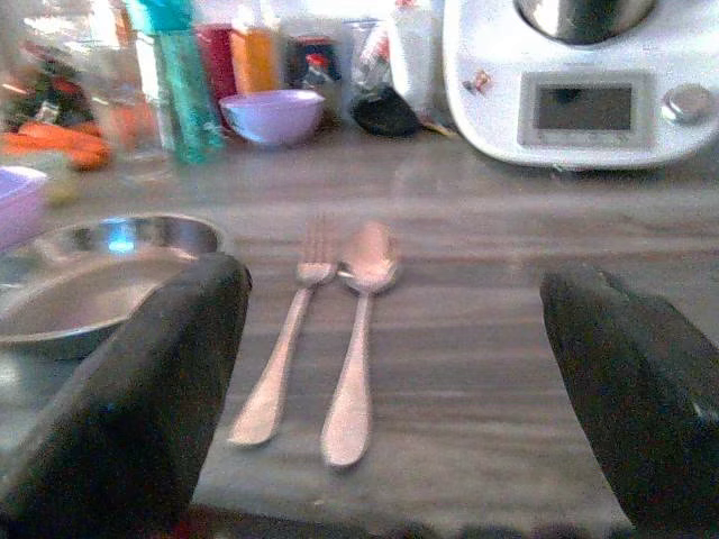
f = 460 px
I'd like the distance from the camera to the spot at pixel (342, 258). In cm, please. 33.1
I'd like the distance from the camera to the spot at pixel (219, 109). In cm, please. 67.8
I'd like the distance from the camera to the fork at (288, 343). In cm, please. 24.4
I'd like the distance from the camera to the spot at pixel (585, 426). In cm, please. 8.4
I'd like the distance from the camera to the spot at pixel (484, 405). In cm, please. 20.0
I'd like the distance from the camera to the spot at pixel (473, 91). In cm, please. 49.6
